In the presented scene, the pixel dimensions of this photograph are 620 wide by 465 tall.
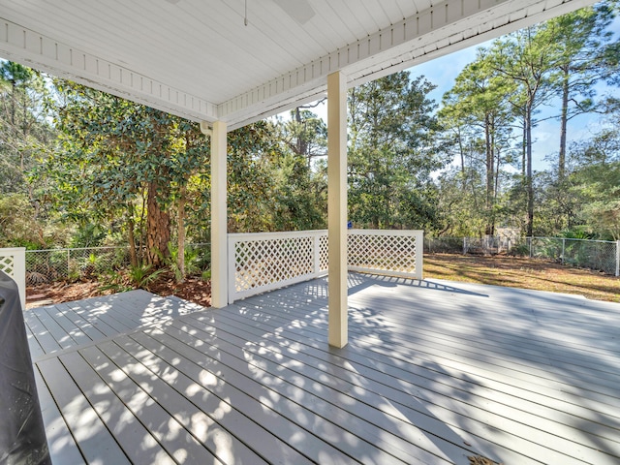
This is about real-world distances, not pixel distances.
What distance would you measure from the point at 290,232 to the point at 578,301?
4.64m

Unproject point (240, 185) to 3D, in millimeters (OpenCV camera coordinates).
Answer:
(-1485, -1007, 5488)

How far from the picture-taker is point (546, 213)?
9.82 metres

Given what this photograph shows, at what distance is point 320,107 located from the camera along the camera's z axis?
10.1 m

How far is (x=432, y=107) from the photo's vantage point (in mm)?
9953

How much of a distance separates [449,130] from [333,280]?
12.2m

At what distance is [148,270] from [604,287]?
10046 millimetres

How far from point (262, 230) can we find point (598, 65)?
43.2ft

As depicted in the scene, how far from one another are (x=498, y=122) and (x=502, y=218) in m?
4.58

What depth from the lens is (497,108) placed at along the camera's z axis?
37.5 feet

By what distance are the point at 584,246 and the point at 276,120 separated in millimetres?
10779

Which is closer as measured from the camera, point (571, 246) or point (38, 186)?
point (571, 246)

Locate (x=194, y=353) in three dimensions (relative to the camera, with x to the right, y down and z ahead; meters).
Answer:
(-1.08, 1.12, 2.38)

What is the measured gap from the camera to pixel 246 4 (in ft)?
5.87

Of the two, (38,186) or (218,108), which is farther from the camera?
(38,186)

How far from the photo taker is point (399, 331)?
9.32 ft

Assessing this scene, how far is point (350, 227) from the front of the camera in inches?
257

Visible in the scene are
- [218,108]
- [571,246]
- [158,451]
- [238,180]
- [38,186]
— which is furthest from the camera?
[38,186]

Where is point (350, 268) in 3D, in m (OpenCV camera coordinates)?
(0.98, 0.89, 6.25)

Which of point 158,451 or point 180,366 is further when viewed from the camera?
point 180,366

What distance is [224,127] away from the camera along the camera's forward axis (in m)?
3.61

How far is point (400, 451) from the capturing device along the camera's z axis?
1.33 meters

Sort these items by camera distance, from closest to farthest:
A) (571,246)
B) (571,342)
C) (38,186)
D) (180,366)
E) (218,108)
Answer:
(180,366)
(571,342)
(218,108)
(571,246)
(38,186)
